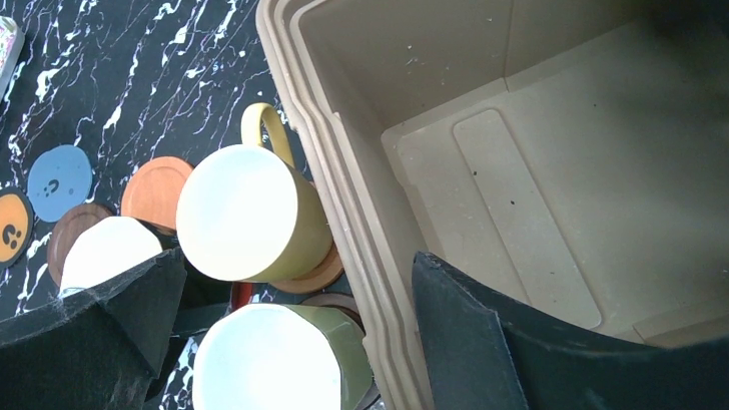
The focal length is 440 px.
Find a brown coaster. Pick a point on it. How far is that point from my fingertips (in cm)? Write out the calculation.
Where the fingertips would meet: pixel (294, 260), depth ≈ 14.9 cm
Brown coaster: pixel (87, 214), depth ≈ 42.8 cm
Forward = object depth - fingertip depth = 42.8 - 14.9 = 27.9 cm
Right of the fingertips ≈ -22.0 cm
Down from the fingertips ≈ -1.3 cm
Straight-line distance = sqrt(forward^2 + right^2 + down^2) = sqrt(27.9^2 + (-22.0)^2 + (-1.3)^2) = 35.6 cm
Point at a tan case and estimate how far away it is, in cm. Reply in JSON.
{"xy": [509, 93], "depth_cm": 31.6}
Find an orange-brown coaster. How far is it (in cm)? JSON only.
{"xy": [155, 184], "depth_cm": 40.6}
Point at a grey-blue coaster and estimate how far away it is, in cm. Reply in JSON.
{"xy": [61, 171], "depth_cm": 45.9}
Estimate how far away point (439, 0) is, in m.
0.218
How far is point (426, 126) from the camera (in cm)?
33.2
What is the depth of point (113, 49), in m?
0.470
